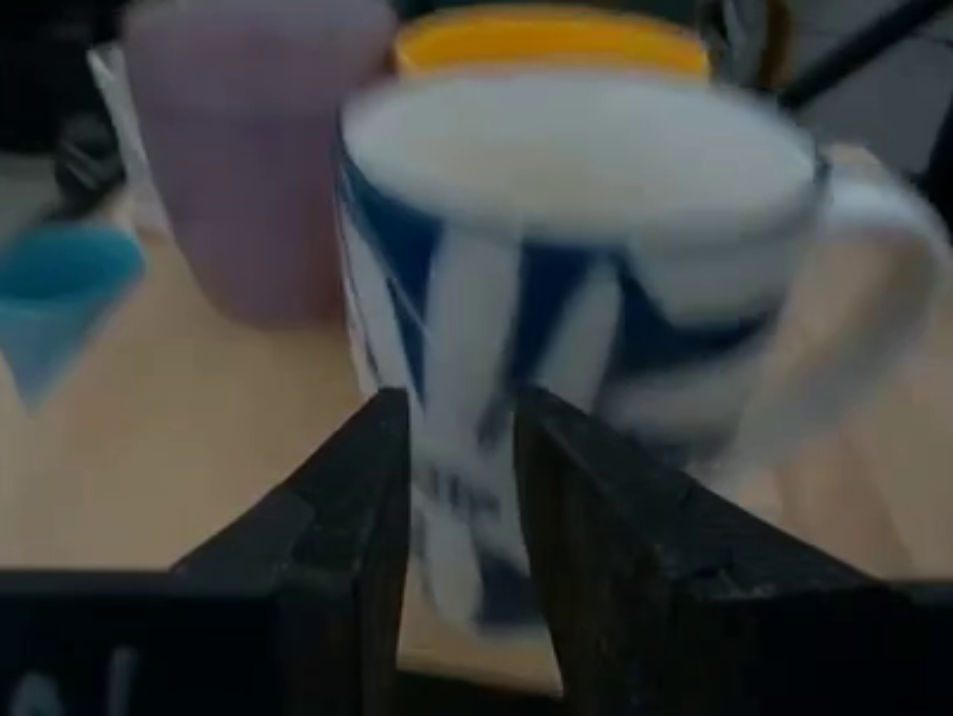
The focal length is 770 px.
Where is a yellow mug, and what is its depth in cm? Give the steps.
Position in the image: (483, 34)
Endpoints: (398, 39), (702, 43)
Apparent size = sqrt((702 - 398)^2 + (43 - 39)^2) = 304 px
Physical size ≈ 9.0 cm
Distance from the camera = focal length * physical size / apparent size = 770 * 9.0 / 304 = 22.8 cm
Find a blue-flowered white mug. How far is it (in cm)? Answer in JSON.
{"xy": [573, 255], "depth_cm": 10.5}
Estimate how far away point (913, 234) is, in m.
0.134
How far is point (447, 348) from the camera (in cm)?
11.6
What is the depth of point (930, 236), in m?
0.135
